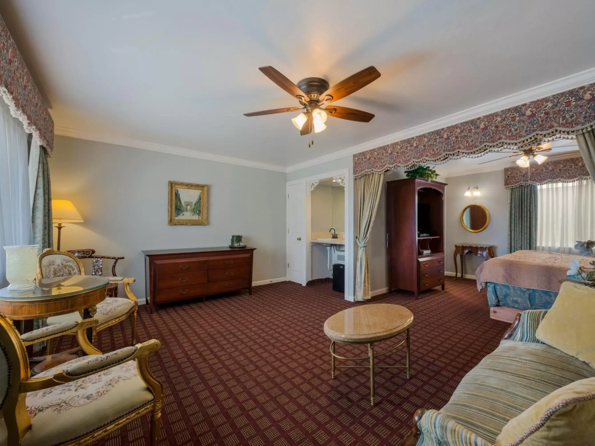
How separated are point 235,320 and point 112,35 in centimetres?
305

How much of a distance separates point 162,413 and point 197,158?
3.88 meters

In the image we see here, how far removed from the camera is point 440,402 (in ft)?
6.04

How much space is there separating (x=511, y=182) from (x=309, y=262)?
14.7 ft

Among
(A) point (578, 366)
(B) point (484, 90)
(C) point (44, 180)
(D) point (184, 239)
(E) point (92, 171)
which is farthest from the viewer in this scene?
(D) point (184, 239)

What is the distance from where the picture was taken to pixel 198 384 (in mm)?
2081

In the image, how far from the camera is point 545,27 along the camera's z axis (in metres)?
1.66

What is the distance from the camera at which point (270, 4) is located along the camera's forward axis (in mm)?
1528

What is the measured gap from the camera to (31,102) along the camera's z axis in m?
2.24

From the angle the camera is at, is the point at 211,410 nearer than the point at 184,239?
Yes

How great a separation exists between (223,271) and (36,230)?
7.51 ft

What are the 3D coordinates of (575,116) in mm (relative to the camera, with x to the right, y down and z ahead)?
(2334, -895, 2190)

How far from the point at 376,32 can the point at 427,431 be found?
214 centimetres

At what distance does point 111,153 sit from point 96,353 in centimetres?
312

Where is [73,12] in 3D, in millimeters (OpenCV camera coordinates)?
(-1339, -1265, 1614)

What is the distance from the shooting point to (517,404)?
1.15 m

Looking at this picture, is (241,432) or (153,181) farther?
(153,181)

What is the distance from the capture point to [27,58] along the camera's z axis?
2.06 m

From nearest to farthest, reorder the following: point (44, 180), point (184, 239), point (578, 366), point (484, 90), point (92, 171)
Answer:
point (578, 366), point (484, 90), point (44, 180), point (92, 171), point (184, 239)

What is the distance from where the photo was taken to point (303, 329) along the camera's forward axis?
3128mm

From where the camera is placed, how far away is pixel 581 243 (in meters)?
2.08

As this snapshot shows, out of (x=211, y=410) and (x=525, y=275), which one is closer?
(x=211, y=410)

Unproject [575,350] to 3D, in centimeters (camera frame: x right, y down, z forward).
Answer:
(163, 75, 153)
